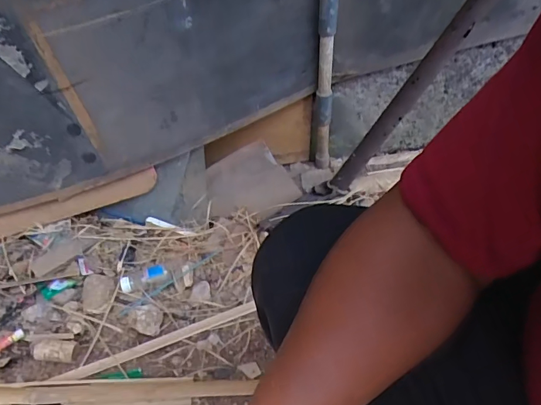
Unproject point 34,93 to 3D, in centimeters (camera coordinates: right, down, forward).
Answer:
(-41.4, -19.1, 74.5)

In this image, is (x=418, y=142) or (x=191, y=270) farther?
(x=418, y=142)

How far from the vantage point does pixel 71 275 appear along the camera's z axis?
0.861 meters

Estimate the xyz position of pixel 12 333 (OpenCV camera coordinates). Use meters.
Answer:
(-0.490, 0.249, 0.803)

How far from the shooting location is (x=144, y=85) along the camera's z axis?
79.5 cm

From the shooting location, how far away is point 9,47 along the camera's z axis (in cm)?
69.4

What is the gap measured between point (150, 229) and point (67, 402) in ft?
1.220

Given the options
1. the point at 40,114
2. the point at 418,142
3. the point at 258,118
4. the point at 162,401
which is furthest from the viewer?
the point at 418,142

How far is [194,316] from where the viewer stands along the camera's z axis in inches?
32.49

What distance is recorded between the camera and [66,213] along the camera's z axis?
36.56 inches

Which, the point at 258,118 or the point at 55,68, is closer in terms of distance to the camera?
the point at 55,68

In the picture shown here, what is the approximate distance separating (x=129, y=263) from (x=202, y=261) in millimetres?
153

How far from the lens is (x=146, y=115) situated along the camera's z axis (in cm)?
82.9

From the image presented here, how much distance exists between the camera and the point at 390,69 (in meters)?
1.044

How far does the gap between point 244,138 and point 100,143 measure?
0.304m

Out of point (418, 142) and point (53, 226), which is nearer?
point (53, 226)

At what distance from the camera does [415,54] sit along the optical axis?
41.30 inches

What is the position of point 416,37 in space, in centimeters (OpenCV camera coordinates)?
(33.8, -38.4, 102.1)

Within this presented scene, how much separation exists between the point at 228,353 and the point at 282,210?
0.327 m

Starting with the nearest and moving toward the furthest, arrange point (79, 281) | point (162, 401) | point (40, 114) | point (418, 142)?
point (162, 401)
point (40, 114)
point (79, 281)
point (418, 142)

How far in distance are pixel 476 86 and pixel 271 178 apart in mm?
565

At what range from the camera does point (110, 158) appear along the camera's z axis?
86.3 cm

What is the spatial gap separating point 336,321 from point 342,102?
32.09 inches
